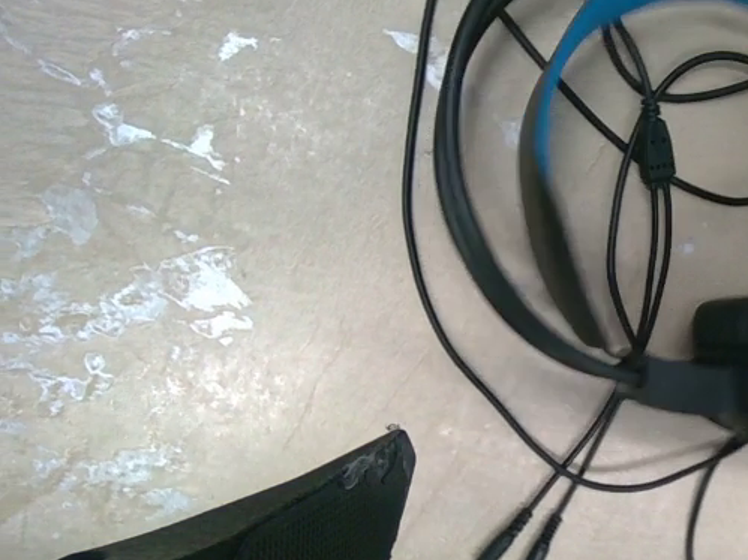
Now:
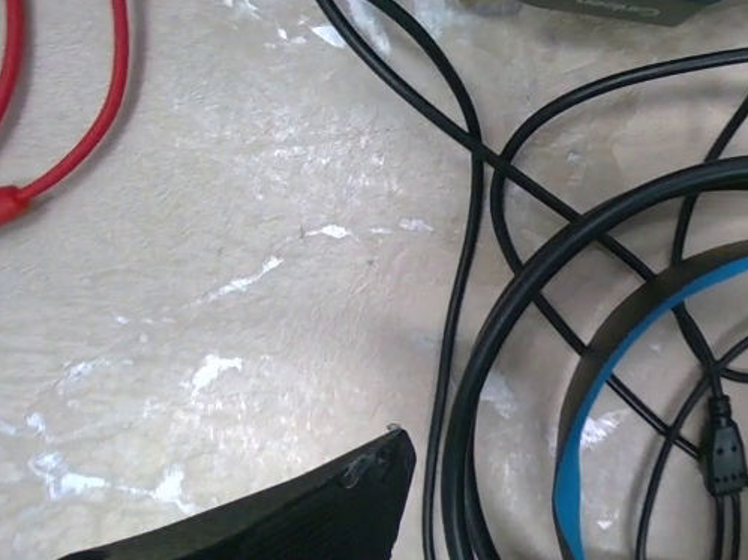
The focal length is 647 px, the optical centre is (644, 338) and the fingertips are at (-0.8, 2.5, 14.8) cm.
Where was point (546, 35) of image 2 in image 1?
out of view
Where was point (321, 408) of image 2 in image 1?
[321, 86]
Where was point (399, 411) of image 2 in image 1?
[384, 95]
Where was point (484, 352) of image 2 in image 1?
[460, 48]
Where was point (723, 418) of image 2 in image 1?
[653, 114]
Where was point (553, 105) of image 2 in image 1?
out of view
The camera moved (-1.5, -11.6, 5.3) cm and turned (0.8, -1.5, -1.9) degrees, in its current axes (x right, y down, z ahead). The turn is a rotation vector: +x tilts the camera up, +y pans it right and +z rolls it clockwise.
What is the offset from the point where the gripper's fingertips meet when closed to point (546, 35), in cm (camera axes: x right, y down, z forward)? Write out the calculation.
Same point in image 1: out of view, so can't triangulate
Depth by eye ≈ 18.8 cm
Right of the camera = (x - centre x) · depth / focal length = (546 - 644) · 18.8 / 647 = -2.8 cm
Down from the camera = (y - centre y) · depth / focal length = (35 - 338) · 18.8 / 647 = -8.8 cm
From the fingertips = (right, down, depth) - fingertips = (-2.8, -8.8, 18.8) - (-0.8, 2.5, 14.8) = (-2.0, -11.3, 4.0) cm
Is that point where the fingertips would close? no
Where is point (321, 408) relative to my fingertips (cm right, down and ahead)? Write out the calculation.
Same point in image 1: (321, 86)
Lens distortion: small
Corrected for the turn = (321, 86) rotated by (-0.8, 1.5, 1.9) degrees = (352, 89)
Parallax in y = 89 - 408 = -319 px
Pixels from centre = 89 - 338 = -249 px
Depth = (focal length · move down - pixels from centre · move ahead) / parallax = (647 · (-11.6) - (-249) · 5.3) / (-319) = (-7505.2 - (-1319.7)) / (-319) = -6185.5 / (-319) = 19.4 cm
Right of the camera = (x - centre x) · depth / focal length = (321 - 644) · 19.4 / 647 = -9.7 cm
Down from the camera = (y - centre y) · depth / focal length = (408 - 338) · 19.4 / 647 = 2.1 cm
From the fingertips = (right, down, depth) - fingertips = (-9.7, 2.1, 19.4) - (-0.8, 2.5, 14.8) = (-8.9, -0.4, 4.6) cm
Is that point where the fingertips would close? no
